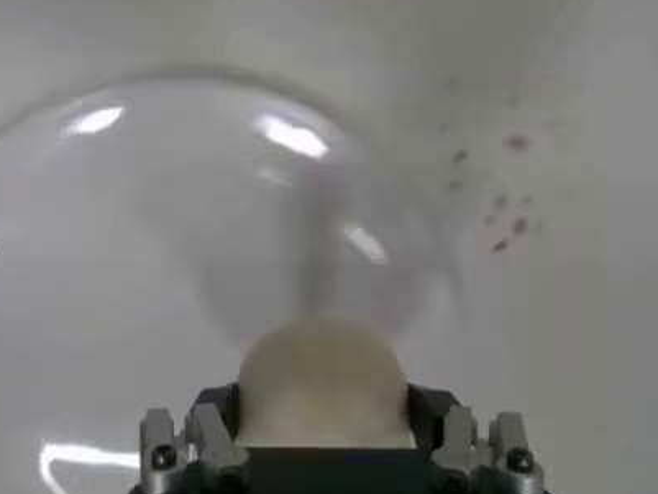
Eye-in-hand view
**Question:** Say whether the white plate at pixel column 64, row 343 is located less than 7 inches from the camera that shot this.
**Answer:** Nope

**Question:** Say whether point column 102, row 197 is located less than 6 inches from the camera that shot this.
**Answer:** Nope

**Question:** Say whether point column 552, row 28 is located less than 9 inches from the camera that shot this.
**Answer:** Nope

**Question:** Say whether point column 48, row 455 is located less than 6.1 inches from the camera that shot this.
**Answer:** Nope

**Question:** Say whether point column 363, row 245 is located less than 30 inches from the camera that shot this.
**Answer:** Yep

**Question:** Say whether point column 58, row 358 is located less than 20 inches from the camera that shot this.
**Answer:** Yep

